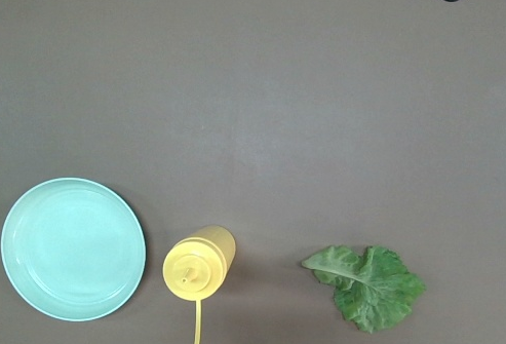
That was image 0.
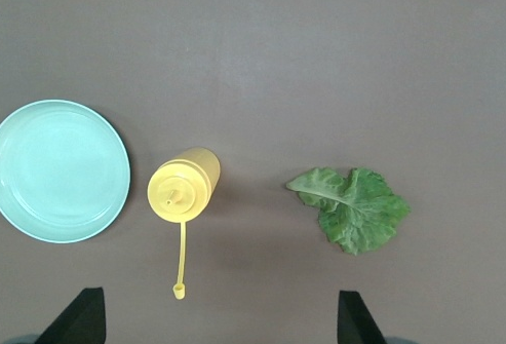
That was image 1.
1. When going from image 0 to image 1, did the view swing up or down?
down
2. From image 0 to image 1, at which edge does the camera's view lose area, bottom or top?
top
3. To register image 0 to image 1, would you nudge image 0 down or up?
up
